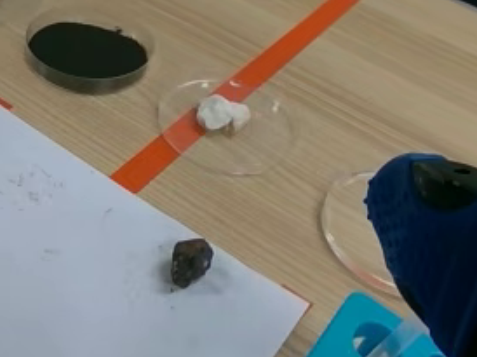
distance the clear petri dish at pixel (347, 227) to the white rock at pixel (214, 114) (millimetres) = 108
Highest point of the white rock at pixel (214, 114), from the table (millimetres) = 15
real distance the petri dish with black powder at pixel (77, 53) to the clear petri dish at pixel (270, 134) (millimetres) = 144
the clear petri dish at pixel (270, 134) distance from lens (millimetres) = 448
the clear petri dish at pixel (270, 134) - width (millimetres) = 90
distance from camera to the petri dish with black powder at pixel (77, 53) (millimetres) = 473
